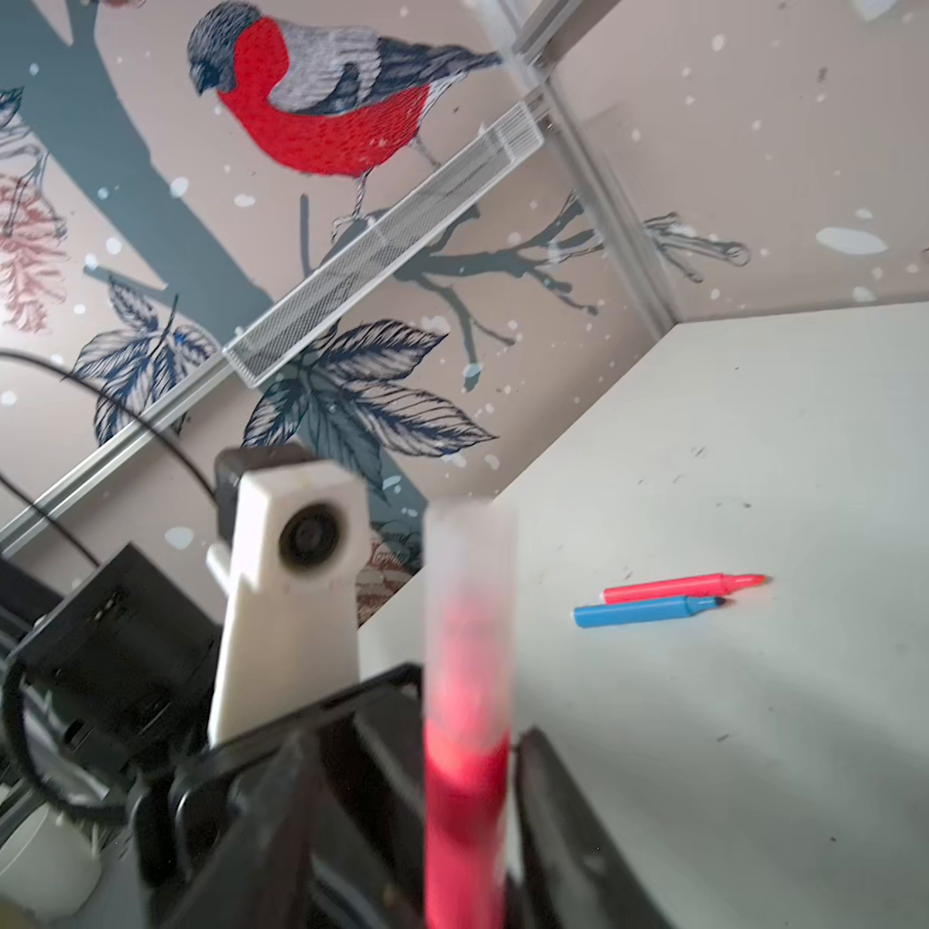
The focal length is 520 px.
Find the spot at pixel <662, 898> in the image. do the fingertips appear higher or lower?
Higher.
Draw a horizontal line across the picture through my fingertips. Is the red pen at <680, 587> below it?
No.
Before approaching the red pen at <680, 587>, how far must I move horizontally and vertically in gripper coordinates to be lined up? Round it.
Right by 21 cm; down by 18 cm.
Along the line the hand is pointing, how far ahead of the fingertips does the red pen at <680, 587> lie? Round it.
Approx. 25 cm.
